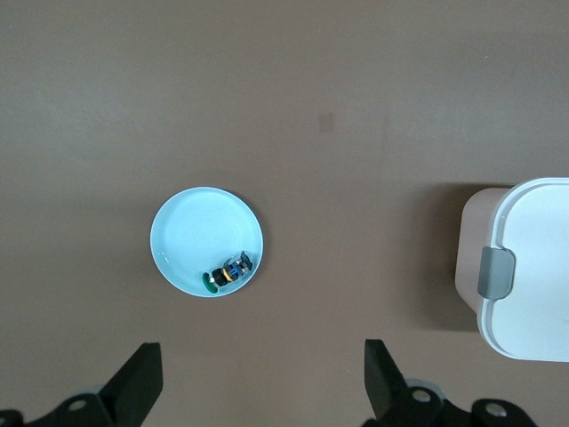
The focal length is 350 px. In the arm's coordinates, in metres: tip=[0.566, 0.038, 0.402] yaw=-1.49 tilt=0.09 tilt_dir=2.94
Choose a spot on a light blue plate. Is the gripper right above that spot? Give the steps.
Light blue plate: at (204, 226)
Where the gripper would land: (287, 211)
Gap right in the picture ≈ -0.138 m
Gap up in the picture ≈ -0.023 m
Picture right, in the arm's axes = (cos(yaw), sin(yaw)) = (cos(-1.49), sin(-1.49)) = (0.081, -0.997)
Picture up, in the arm's axes = (-sin(yaw), cos(yaw)) = (0.997, 0.081)
Move = gap right · picture right + gap up · picture up = -0.138 · (0.081, -0.997) + (-0.023) · (0.997, 0.081) = (-0.034, 0.136) m
Goal = tip + move = (0.566, 0.038) + (-0.034, 0.136) = (0.532, 0.174) m
Distance to move = √((-0.034)² + 0.136²) = 0.140 m
Lined up (within 0.02 m)? 0.140 ≥ 0.02, so no
